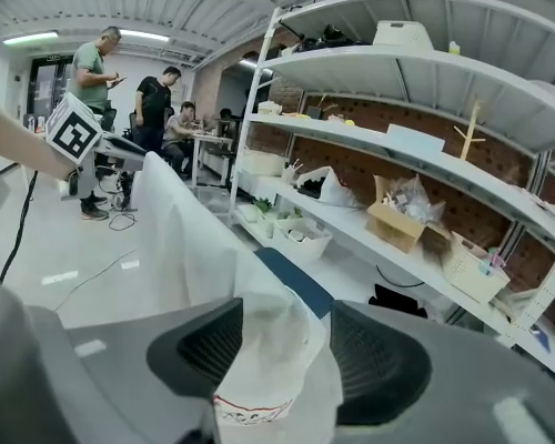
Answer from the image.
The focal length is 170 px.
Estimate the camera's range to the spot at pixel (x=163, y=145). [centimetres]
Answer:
200.2 cm
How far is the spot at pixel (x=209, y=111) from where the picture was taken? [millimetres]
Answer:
3083 mm
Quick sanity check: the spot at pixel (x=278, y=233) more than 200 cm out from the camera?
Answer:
nope
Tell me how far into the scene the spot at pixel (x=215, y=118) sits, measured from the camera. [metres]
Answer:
2.042 m
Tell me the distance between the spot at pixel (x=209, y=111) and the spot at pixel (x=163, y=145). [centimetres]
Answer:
169.1 cm
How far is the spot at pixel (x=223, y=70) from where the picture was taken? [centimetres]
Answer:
171.5 cm
